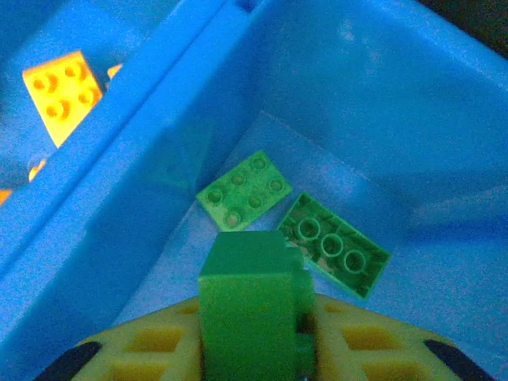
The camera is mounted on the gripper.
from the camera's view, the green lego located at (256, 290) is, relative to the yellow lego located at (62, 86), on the right.
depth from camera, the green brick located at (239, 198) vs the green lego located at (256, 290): farther
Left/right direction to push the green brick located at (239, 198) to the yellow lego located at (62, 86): left.
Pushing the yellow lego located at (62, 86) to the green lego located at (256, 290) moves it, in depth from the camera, closer
